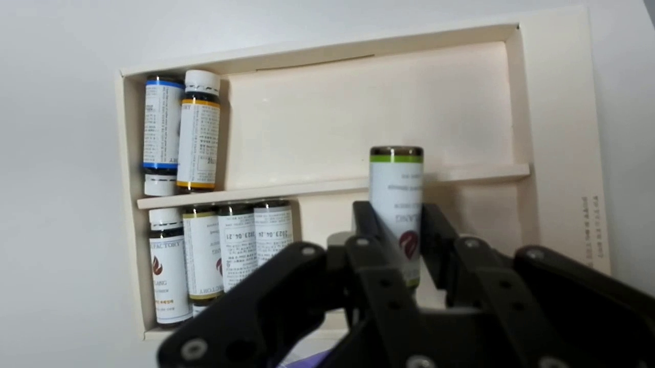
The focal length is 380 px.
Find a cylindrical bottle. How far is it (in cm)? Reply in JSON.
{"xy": [201, 108], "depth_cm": 23.8}
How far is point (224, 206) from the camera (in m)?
0.24
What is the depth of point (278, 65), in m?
0.25
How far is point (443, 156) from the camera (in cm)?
24.0
